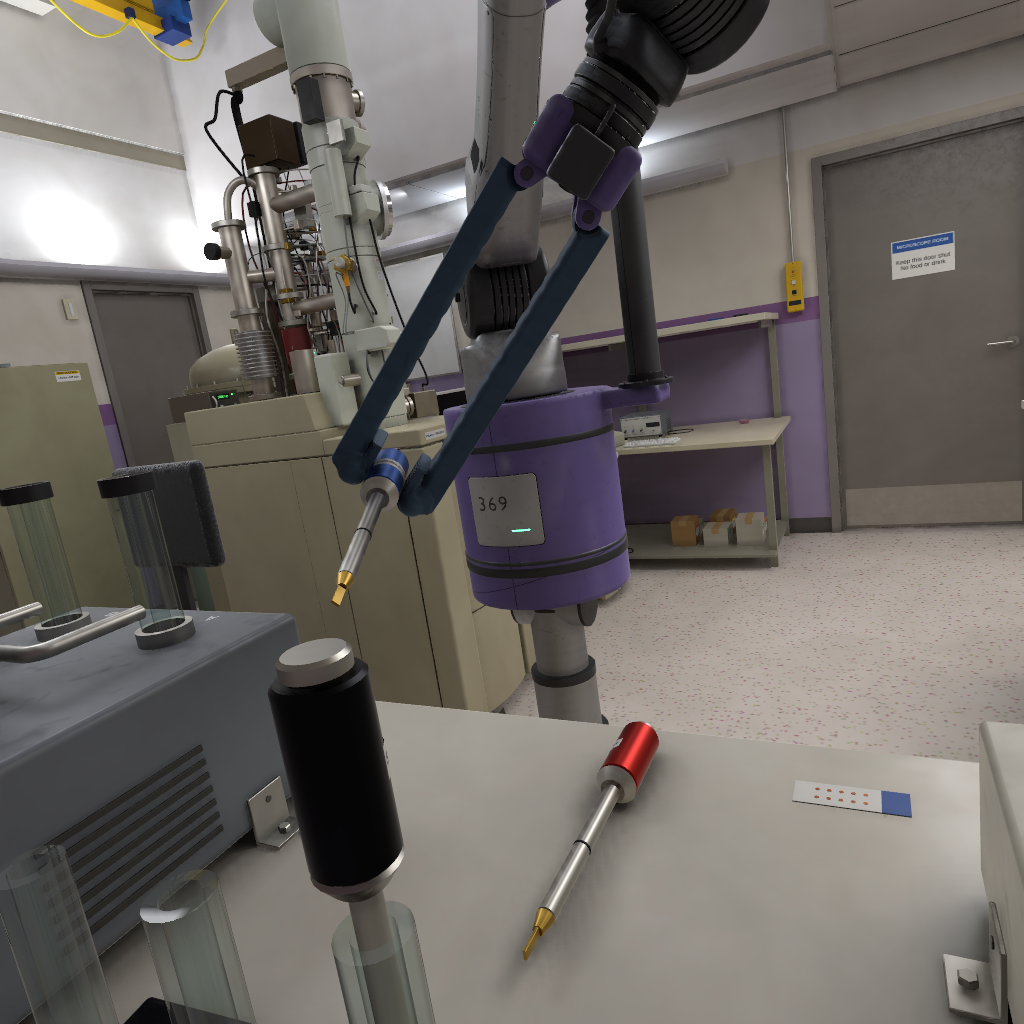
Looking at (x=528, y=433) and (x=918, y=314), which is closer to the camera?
(x=528, y=433)

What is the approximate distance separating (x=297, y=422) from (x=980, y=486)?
3.761 metres

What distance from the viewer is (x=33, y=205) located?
13.332 ft

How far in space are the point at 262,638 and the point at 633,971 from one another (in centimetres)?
35.7

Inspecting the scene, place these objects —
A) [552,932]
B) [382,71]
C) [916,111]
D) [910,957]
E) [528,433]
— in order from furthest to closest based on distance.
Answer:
[382,71]
[916,111]
[528,433]
[552,932]
[910,957]

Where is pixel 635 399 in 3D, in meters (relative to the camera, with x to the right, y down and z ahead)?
(0.197, -0.179, 1.126)

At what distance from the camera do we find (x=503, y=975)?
1.322 ft

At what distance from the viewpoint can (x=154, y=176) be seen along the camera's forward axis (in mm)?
4769

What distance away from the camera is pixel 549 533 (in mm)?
1130

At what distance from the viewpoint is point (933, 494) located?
4.134 metres

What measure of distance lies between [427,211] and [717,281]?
213.8 cm

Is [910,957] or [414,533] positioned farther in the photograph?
[414,533]

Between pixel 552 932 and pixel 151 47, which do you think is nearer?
pixel 552 932

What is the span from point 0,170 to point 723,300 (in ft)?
13.791

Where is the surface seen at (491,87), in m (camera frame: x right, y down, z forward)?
(-0.026, -0.530, 0.881)

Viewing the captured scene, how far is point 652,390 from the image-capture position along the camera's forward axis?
111.1cm

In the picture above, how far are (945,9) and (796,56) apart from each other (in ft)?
1.955

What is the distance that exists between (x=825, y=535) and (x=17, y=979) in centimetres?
452.6

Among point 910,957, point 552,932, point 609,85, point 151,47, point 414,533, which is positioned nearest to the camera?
point 910,957

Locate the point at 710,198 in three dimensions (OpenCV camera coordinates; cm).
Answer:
(119.2, -188.2, 423.6)

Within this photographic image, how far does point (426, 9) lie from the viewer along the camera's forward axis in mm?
3960

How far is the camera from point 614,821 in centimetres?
52.1

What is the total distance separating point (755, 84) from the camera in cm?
352.9
